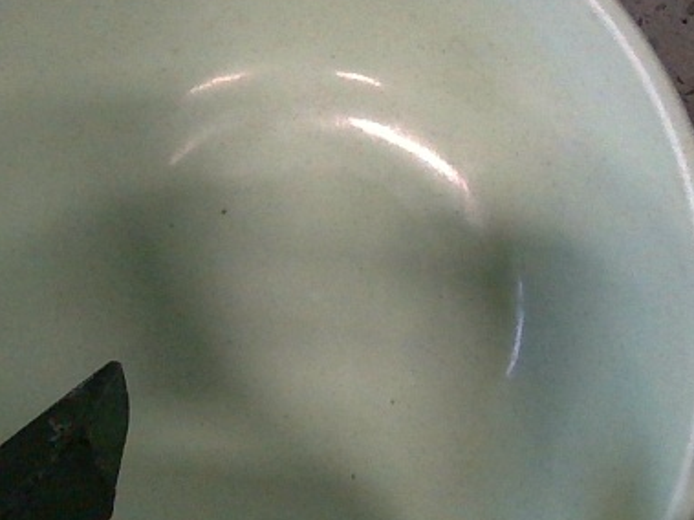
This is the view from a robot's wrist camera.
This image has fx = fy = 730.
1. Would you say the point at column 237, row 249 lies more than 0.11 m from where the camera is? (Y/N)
Y
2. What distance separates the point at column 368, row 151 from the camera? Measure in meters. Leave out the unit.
0.149
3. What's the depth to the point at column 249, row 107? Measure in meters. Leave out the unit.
0.150
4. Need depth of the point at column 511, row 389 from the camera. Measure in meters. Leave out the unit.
0.143
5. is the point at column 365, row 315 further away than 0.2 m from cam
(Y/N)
N
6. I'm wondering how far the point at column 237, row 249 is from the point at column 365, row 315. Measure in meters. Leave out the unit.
0.032
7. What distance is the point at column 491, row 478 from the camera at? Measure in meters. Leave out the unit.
0.136
